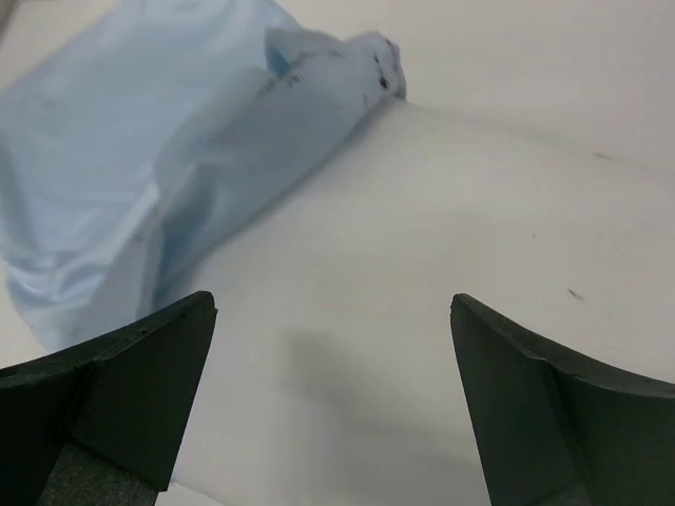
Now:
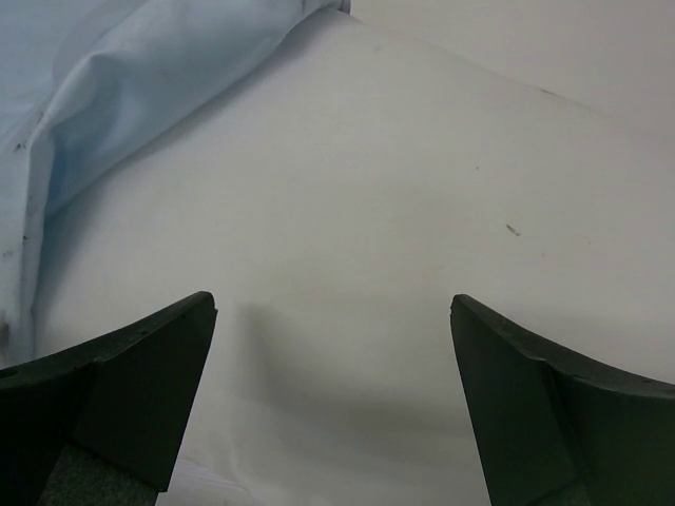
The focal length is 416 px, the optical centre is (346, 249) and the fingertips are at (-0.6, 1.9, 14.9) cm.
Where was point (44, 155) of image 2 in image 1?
[157, 243]
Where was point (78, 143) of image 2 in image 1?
[183, 231]
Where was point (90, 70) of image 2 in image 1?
[195, 175]
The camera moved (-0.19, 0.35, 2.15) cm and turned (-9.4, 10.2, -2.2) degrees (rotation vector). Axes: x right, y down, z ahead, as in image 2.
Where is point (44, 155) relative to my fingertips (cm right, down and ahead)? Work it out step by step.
Same point in image 1: (157, 243)
Lens distortion: too large to triangulate
Estimated depth ≈ 16.4 cm
Right of the camera ≈ -12.1 cm
Down from the camera ≈ -3.8 cm
Offset = (right, down, depth) − fingertips = (-12.1, -3.8, 16.4) − (-0.6, 1.9, 14.9) = (-11.5, -5.7, 1.5) cm
Between the fingers? no
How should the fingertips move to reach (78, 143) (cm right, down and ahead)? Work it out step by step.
Same point in image 1: (183, 231)
Lens distortion: too large to triangulate
Estimated depth ≈ 17.7 cm
Right of the camera ≈ -11.6 cm
Down from the camera ≈ -4.6 cm
Offset = (right, down, depth) − fingertips = (-11.6, -4.6, 17.7) − (-0.6, 1.9, 14.9) = (-11.0, -6.5, 2.8) cm
Between the fingers? no
